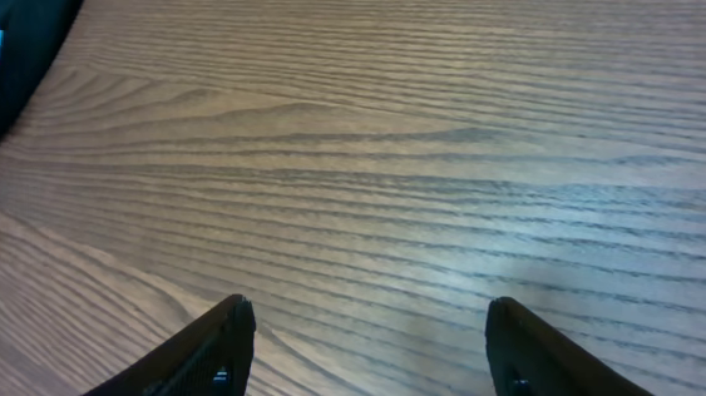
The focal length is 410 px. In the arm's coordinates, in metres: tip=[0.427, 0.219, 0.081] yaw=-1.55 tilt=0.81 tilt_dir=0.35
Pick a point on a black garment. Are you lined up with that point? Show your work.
Black garment: at (21, 20)
Going straight down, the gripper lands at: (436, 313)
Error right in the picture ≈ -0.352 m
Error up in the picture ≈ 0.238 m
Picture right, in the arm's axes = (cos(yaw), sin(yaw)) = (cos(-1.55), sin(-1.55)) = (0.021, -1.000)
Picture up, in the arm's axes = (-sin(yaw), cos(yaw)) = (1.000, 0.021)
Move = error right × picture right + error up × picture up = -0.352 × (0.021, -1.000) + 0.238 × (1.000, 0.021) = (0.231, 0.357) m
New position = tip + move = (0.427, 0.219) + (0.231, 0.357) = (0.658, 0.576) m
Distance to move = √(0.231² + 0.357²) = 0.425 m
Lined up (within 0.02 m)? 0.425 ≥ 0.02, so no
